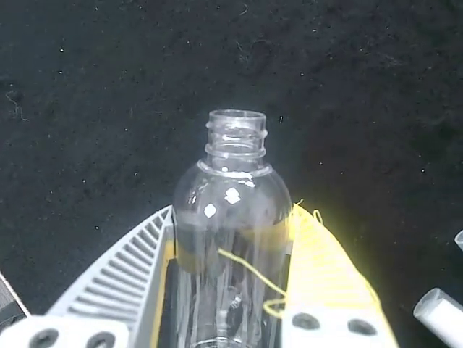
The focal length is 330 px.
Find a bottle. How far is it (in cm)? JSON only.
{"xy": [232, 201], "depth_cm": 10.9}
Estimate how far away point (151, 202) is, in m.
0.209
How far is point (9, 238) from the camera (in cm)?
22.2
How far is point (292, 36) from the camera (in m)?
0.190
